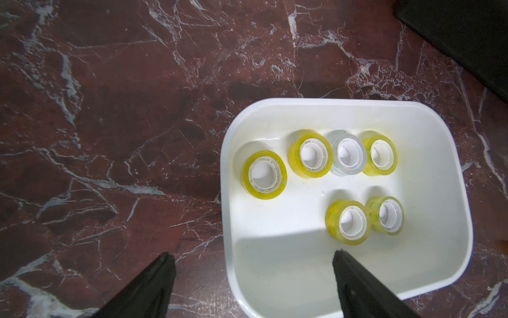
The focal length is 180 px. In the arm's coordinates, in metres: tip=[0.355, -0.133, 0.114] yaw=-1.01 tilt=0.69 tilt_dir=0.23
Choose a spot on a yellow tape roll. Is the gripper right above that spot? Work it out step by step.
Yellow tape roll: pixel (346, 219)
Where the gripper would land: (230, 226)
Gap right in the picture: about 0.138 m
Gap up in the picture: about 0.002 m
Picture right, in the arm's axes = (cos(yaw), sin(yaw)) = (cos(-1.01), sin(-1.01)) = (0.532, -0.847)
Picture up, in the arm's axes = (-sin(yaw), cos(yaw)) = (0.847, 0.532)
Move = gap right * picture right + gap up * picture up = 0.138 * (0.532, -0.847) + 0.002 * (0.847, 0.532) = (0.075, -0.116) m
Target = tip + move = (0.355, -0.133) + (0.075, -0.116) = (0.430, -0.249) m
Distance to move = sqrt(0.075^2 + (-0.116)^2) = 0.138 m
Lined up (within 0.02 m)? 0.138 >= 0.02, so no
